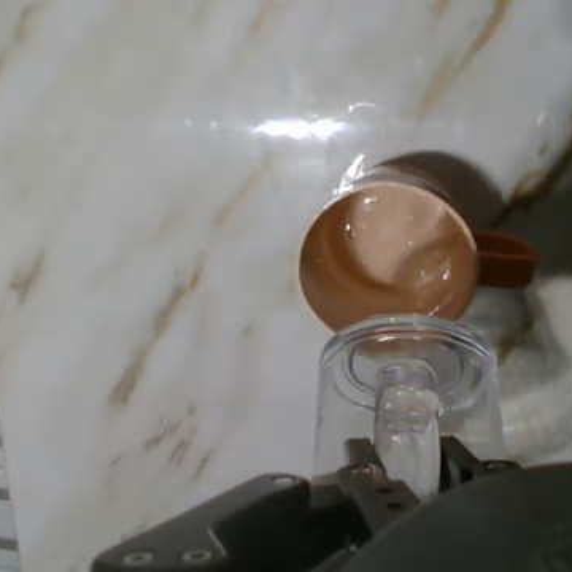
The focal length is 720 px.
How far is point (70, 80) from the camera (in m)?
0.44
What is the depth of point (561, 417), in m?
0.44
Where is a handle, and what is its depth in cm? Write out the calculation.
Location: (507, 256)
Edges: (479, 259), (537, 259)
Apparent size = 537 - 479 = 58 px
Actual size ~ 2.8 cm
Depth = focal length * actual size / apparent size = 720 * 2.8 / 58 = 34.8 cm
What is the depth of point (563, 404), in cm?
43.6
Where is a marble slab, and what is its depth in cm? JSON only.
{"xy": [172, 119], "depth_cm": 43.2}
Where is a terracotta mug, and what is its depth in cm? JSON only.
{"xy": [394, 255], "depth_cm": 42.0}
